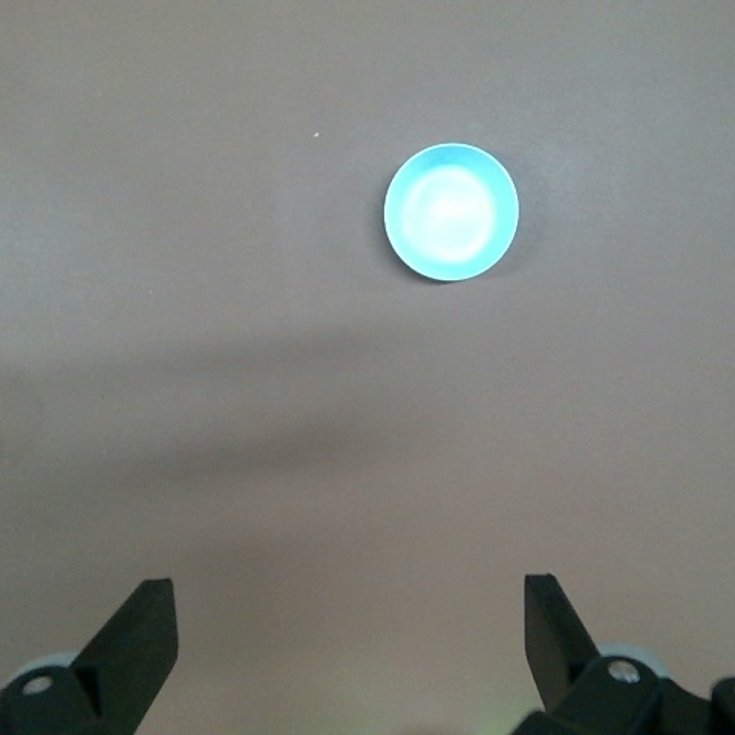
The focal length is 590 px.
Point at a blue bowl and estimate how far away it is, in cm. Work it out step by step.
Location: (452, 199)
Edge pixels: (402, 260), (499, 163)
Size in pixels = √((499 - 402)² + (260 - 163)²) = 137 px
True size ≈ 12.3 cm
Depth = focal length · true size / size in pixels = 590 · 12.3 / 137 = 53.0 cm
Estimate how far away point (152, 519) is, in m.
0.633
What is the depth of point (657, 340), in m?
0.583
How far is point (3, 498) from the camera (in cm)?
63.3
